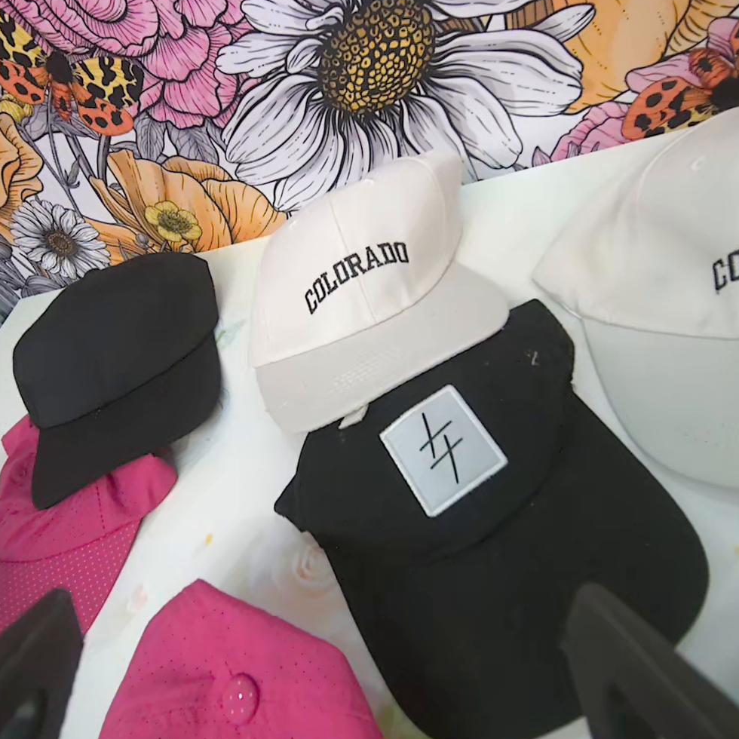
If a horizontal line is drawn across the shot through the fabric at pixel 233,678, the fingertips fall above it.
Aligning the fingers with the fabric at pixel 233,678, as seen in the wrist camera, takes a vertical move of 0.13 metres down.
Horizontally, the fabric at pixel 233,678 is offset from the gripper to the left.
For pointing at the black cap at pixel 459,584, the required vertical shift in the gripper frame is down.
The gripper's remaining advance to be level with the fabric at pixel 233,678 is 0.06 metres.
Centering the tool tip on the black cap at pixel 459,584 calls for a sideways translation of 0.07 metres to the right.
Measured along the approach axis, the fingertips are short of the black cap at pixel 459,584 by 0.11 metres.
